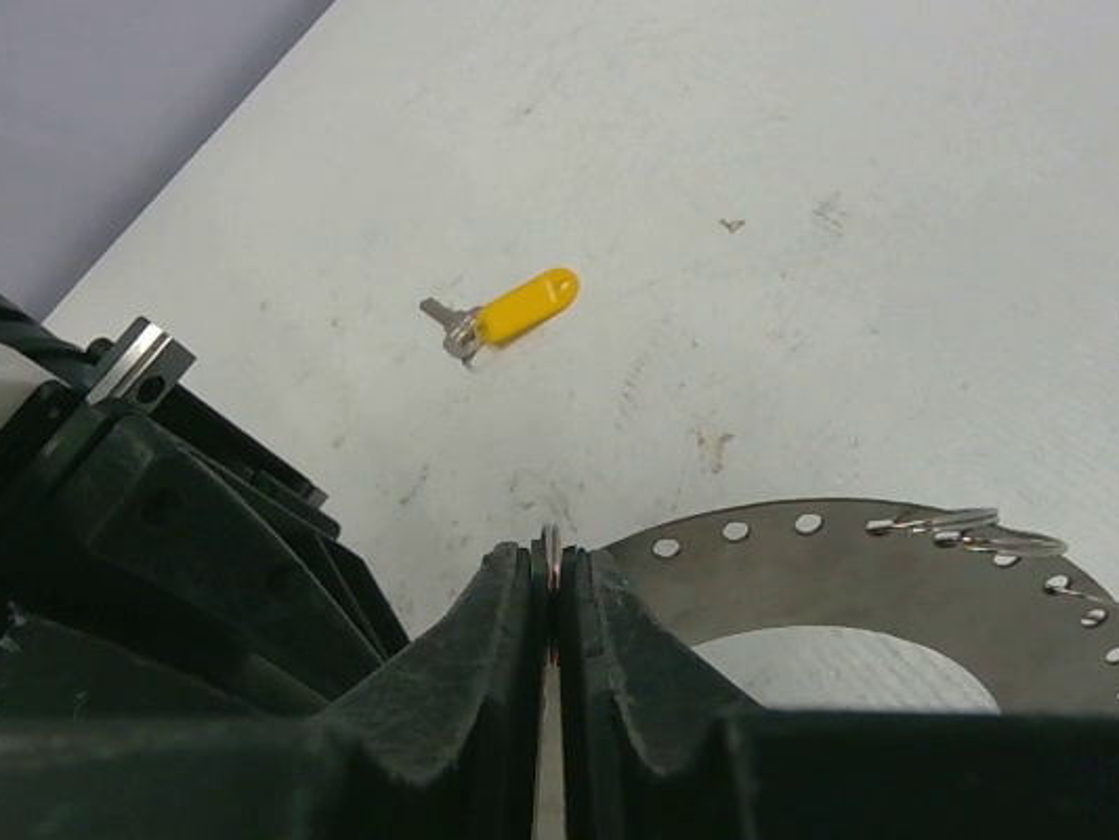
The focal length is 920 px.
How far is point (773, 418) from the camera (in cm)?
30.1
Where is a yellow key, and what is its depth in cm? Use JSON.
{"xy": [530, 305], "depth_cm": 38.3}
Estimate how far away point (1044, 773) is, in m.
0.033
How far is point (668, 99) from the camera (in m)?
0.403
